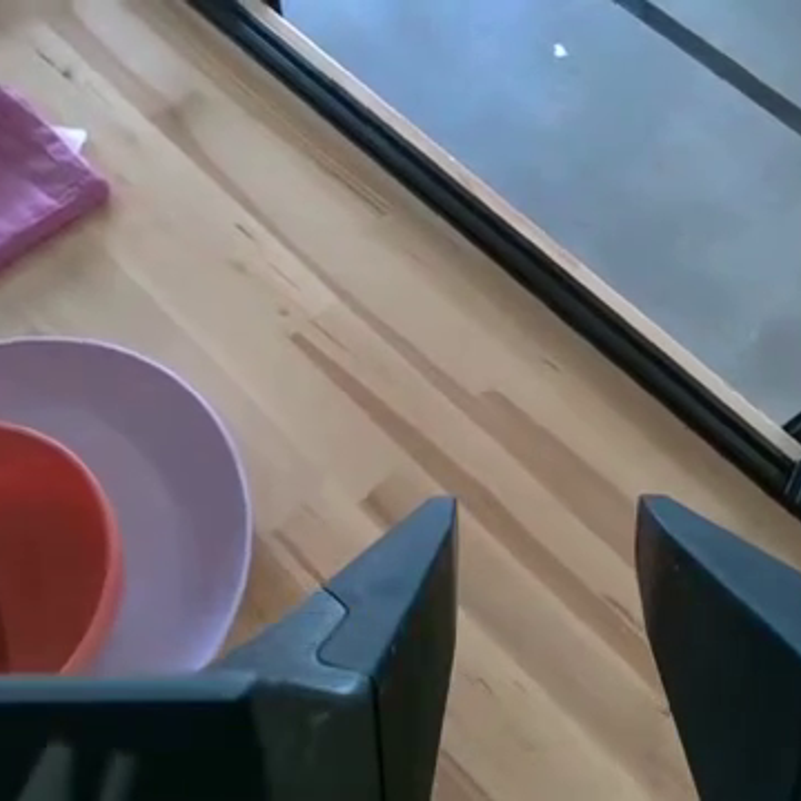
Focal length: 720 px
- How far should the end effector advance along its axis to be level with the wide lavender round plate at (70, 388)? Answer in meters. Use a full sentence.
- Only counting the approach direction, the wide lavender round plate at (70, 388) is forward of the fingertip plane by 0.309 m.
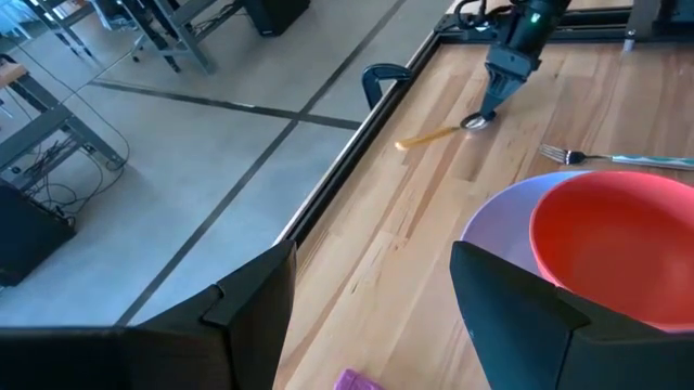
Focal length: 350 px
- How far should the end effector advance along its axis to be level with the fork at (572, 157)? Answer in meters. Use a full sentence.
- Only counting the approach direction, the fork at (572, 157) is forward of the fingertip plane by 0.339 m.
